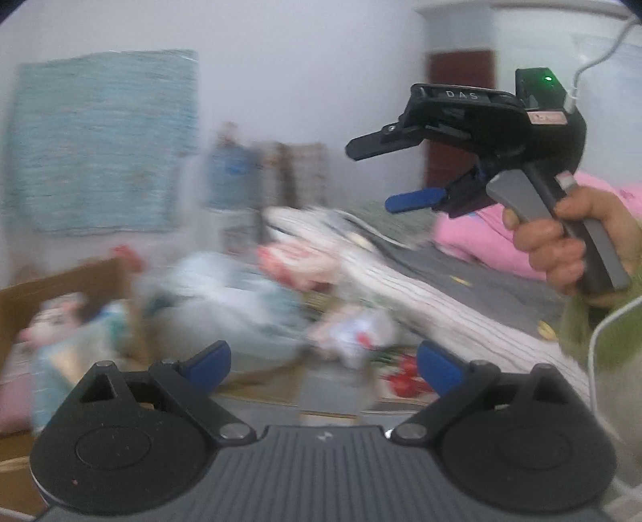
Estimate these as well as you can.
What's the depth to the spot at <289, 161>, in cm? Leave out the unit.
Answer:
194.9
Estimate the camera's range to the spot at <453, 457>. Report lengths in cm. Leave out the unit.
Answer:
4.9
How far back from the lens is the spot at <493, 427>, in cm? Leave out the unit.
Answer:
5.5
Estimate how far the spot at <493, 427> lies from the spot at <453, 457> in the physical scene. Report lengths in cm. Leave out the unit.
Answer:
1.5
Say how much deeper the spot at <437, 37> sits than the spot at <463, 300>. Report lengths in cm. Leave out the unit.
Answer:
180.4
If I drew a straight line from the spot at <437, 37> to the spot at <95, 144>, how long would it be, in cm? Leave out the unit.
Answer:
317.6
